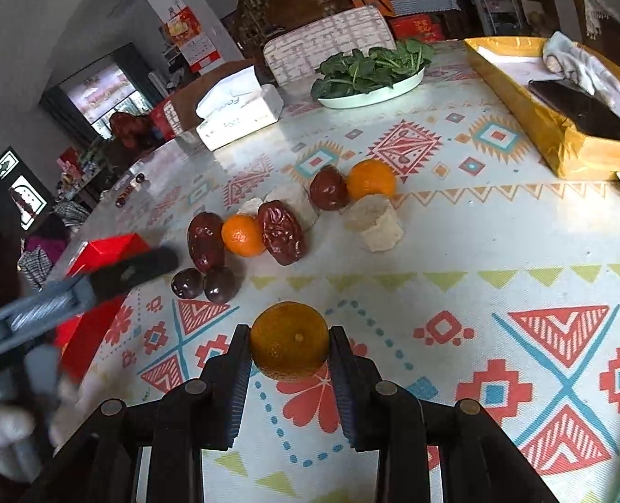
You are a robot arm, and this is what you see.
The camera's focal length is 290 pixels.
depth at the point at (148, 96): 4941 mm.
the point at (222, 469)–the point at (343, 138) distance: 309 mm.
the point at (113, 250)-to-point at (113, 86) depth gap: 3795 mm.
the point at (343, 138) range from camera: 290 mm.
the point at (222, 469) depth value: 115 mm.
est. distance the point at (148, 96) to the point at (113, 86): 926 mm.
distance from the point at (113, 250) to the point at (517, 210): 494 mm.
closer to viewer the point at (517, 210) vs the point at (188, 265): The point at (517, 210).
